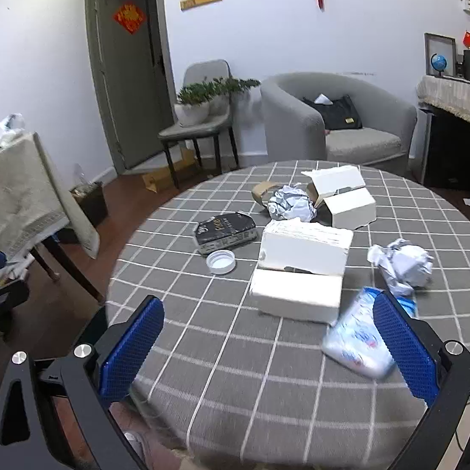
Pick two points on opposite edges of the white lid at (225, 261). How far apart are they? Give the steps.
Actual size ≈ 3.3 cm
Edge pixels: (207, 266), (236, 259)
Size in pixels = √((236 - 207)² + (266 - 259)²) = 30 px
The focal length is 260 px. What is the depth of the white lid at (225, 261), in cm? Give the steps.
Distance = focal length · actual size / size in pixels = 260 · 3.3 / 30 = 28.6 cm
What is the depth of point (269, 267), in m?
0.224
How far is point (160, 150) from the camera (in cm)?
265.0
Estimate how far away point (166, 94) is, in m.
2.519
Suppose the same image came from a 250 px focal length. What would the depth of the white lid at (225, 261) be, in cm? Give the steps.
Distance = focal length · actual size / size in pixels = 250 · 3.3 / 30 = 27.5 cm
